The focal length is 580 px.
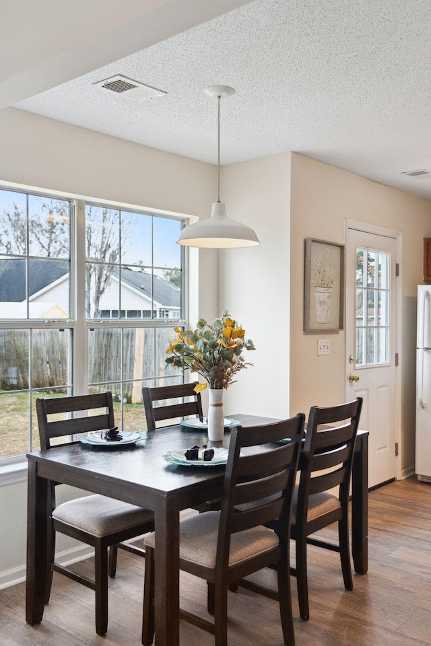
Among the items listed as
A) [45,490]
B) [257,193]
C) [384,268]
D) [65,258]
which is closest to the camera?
[45,490]

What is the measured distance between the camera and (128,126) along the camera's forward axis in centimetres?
346

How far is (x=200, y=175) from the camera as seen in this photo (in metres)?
4.30

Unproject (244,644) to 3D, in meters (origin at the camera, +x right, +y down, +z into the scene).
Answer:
(0.13, 1.40, 2.52)

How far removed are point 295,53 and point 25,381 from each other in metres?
2.22

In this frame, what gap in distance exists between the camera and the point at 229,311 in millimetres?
4363

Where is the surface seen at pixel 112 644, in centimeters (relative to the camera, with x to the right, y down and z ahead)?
(-45, 140, 252)

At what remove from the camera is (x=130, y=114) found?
3.24m

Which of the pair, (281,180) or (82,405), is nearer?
(82,405)

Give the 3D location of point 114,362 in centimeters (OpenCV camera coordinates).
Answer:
(-66, 26, 378)

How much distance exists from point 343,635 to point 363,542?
0.71 metres

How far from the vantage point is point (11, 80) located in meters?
1.87

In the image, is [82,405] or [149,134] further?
[149,134]

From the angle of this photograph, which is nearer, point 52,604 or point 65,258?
point 52,604

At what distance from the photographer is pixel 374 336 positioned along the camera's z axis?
4.94m

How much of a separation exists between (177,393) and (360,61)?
2.06 meters

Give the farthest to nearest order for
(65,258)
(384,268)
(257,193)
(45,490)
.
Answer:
(384,268)
(257,193)
(65,258)
(45,490)

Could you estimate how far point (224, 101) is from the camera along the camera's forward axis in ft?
9.99

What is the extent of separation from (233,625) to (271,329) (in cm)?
196

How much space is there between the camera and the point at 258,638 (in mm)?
2561

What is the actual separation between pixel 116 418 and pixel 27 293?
101 centimetres

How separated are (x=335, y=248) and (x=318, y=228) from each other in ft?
0.89

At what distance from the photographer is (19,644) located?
252 cm
